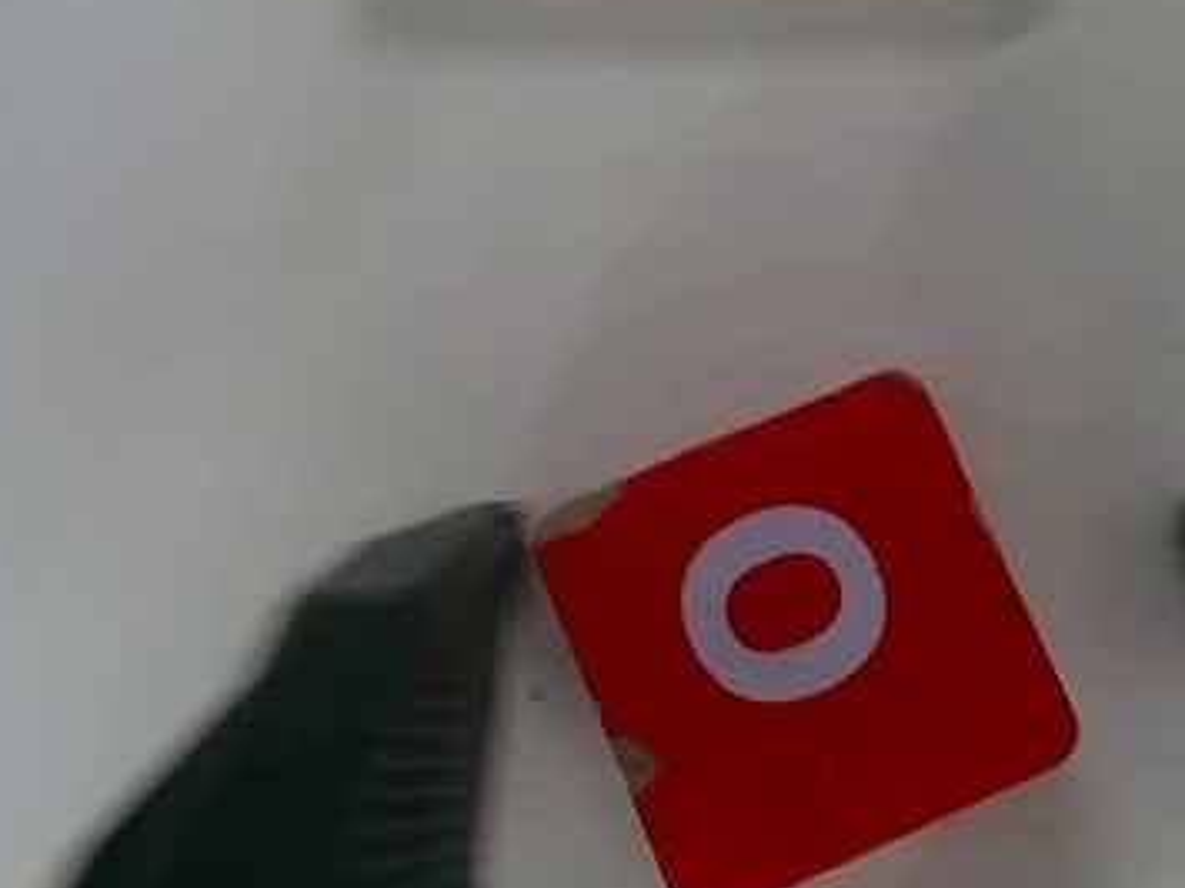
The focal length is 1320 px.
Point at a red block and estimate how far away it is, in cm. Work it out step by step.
Location: (796, 619)
Opposite edges: (712, 445), (888, 838)
Size in pixels = √((888 − 712)² + (838 − 445)²) = 431 px
Real size ≈ 3.0 cm
Distance = focal length × real size ÷ size in pixels = 1320 × 3.0 ÷ 431 = 9.2 cm
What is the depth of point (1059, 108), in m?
0.106
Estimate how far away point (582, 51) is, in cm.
10.6
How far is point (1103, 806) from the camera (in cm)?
10.3
